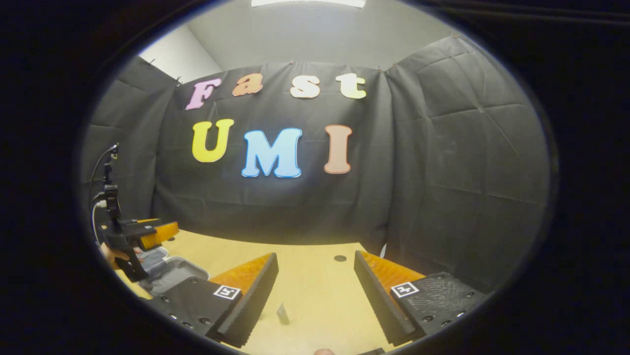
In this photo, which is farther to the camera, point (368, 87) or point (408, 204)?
point (368, 87)

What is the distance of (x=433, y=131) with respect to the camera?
0.525 meters

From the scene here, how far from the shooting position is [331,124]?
0.786 m

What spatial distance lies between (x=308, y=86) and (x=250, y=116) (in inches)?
15.86

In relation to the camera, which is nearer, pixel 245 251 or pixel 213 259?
pixel 213 259

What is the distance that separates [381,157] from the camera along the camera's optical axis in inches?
30.55

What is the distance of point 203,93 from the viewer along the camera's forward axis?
2.354 ft

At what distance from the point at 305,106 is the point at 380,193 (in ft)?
2.219

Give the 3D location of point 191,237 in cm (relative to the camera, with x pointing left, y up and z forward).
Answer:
(66.6, -33.3, 58.3)

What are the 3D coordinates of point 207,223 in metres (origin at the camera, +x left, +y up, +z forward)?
(0.664, -0.285, 0.753)

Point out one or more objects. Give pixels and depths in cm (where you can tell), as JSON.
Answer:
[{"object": "light wooden table", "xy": [315, 276], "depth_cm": 46.1}, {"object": "pale grey wall", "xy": [304, 34]}]

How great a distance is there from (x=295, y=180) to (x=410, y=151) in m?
0.609

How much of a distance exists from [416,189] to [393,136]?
1.172 ft

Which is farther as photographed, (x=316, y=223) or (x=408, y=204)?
(x=316, y=223)

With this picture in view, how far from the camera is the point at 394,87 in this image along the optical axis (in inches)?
28.59

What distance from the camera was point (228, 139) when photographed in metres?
0.757

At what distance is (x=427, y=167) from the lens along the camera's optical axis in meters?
0.565

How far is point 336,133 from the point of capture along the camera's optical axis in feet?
2.580
